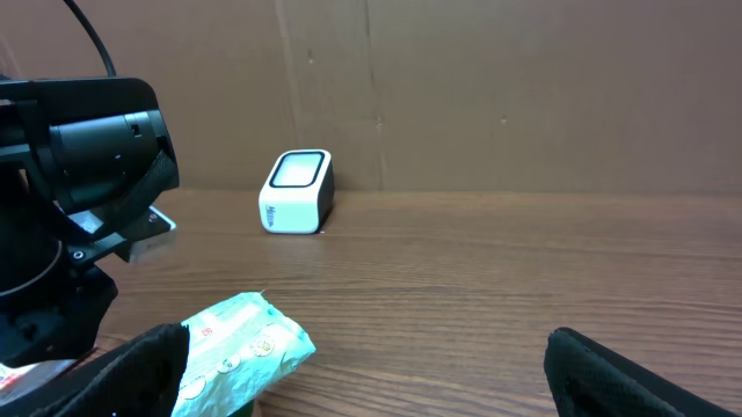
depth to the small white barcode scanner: 52.2 centimetres
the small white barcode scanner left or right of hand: Left
